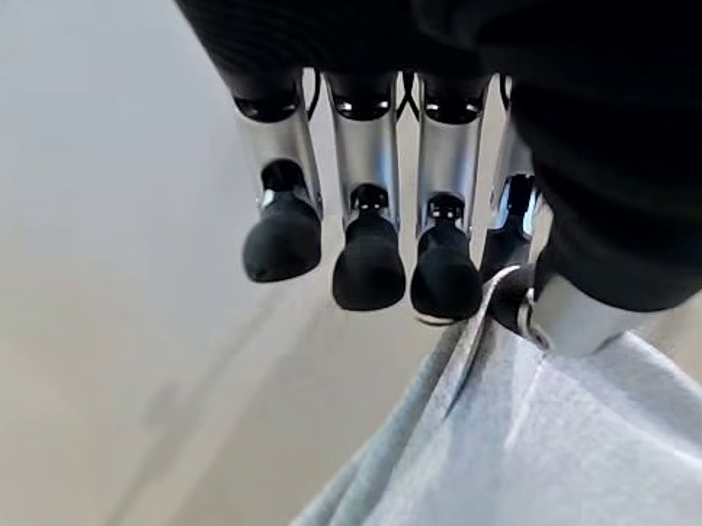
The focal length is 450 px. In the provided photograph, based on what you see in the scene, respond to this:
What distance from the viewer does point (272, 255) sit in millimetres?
123

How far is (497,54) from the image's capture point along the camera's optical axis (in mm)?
59

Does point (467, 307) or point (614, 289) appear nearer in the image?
point (614, 289)

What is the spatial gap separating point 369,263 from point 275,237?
0.027 meters

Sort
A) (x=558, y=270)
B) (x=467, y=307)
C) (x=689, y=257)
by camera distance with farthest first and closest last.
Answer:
(x=467, y=307), (x=558, y=270), (x=689, y=257)

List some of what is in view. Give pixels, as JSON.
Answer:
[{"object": "cloth", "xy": [570, 470]}]

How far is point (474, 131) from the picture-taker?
130mm

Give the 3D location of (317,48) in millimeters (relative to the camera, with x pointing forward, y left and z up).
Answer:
(83, 6, 38)

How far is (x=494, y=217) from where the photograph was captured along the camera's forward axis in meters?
0.144

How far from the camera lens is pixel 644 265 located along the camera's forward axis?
71 millimetres

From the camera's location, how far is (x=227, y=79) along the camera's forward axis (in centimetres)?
10.8

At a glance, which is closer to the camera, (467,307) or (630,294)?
(630,294)

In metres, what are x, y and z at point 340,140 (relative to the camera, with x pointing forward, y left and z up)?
(0.140, 0.003, 0.037)

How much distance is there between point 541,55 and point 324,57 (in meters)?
0.043

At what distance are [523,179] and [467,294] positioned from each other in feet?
0.132

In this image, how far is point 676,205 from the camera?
58 millimetres

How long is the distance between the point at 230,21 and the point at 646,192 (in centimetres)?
7.2

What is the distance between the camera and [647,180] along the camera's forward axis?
5.8 cm
